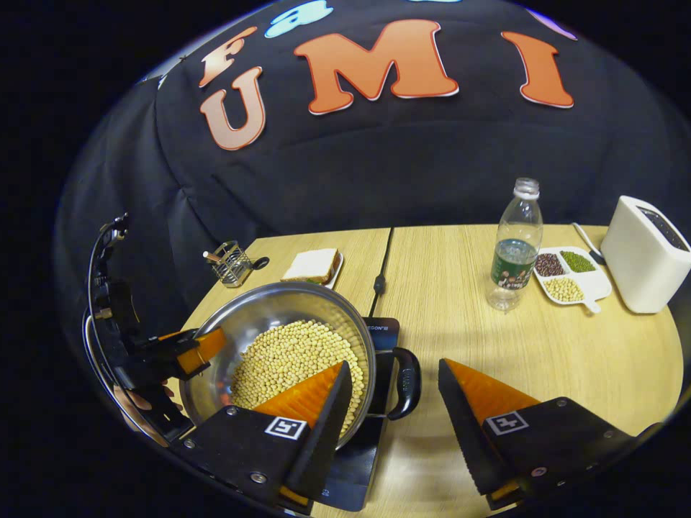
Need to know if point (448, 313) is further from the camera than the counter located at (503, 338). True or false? True
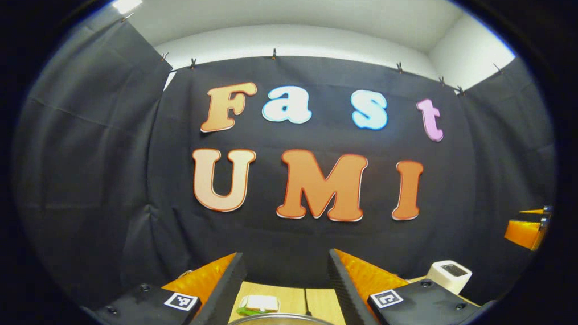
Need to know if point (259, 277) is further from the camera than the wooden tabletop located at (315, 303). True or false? True
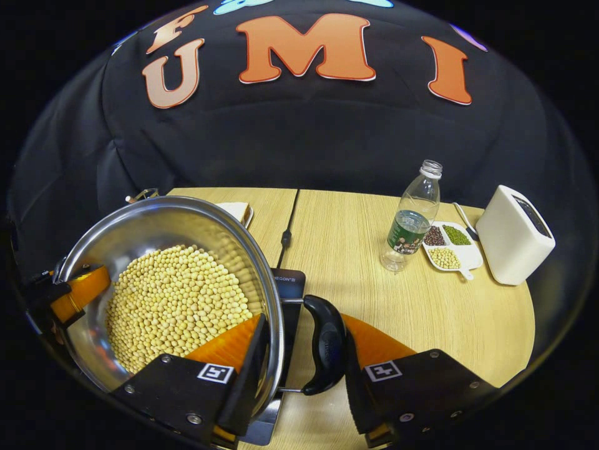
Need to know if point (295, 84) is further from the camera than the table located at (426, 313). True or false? True
